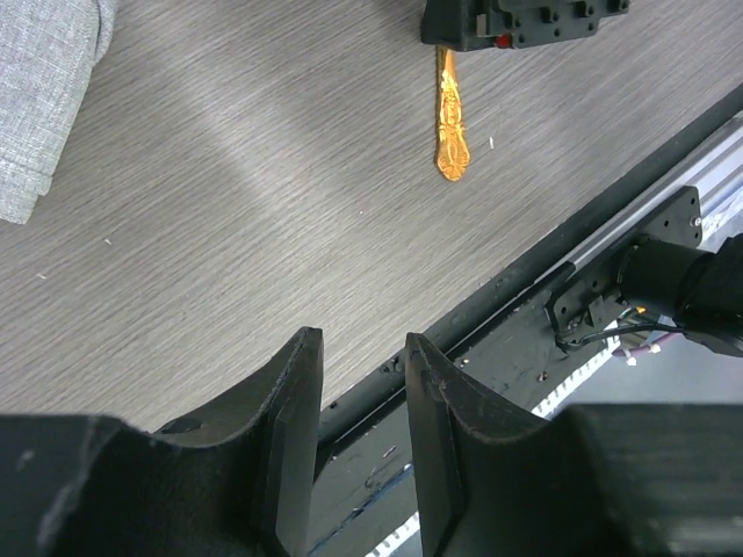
distance gripper fingertips→the shiny golden utensil?
Answer:
My estimate: 20.3 centimetres.
